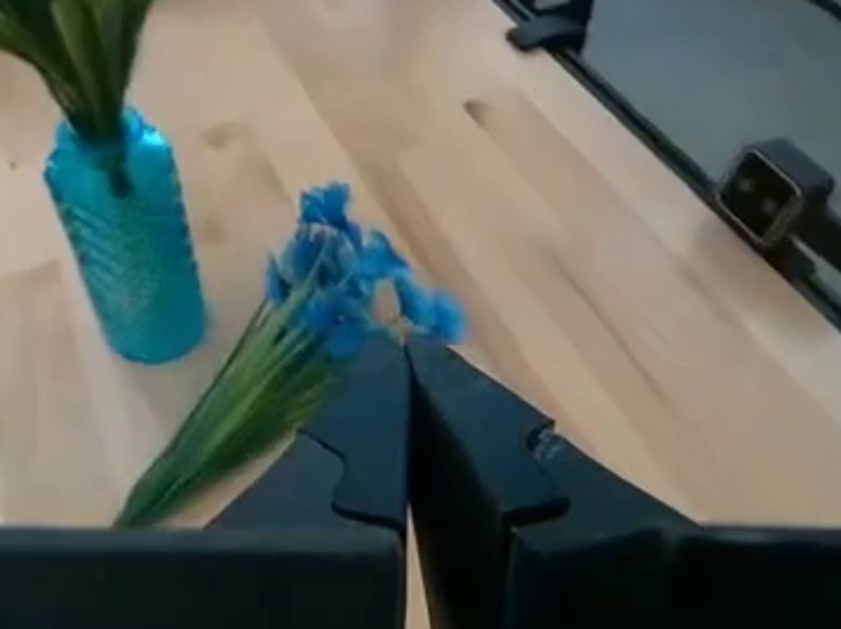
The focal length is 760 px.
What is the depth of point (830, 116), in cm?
208.9
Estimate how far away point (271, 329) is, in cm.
37.1
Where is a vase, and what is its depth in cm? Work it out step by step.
Position in the image: (113, 181)
Endpoints: (74, 249), (186, 226)
Apparent size = √((186 - 74)² + (249 - 226)²) = 114 px
Physical size ≈ 5.2 cm
Distance = focal length × physical size / apparent size = 760 × 5.2 / 114 = 34.7 cm
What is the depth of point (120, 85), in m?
0.286
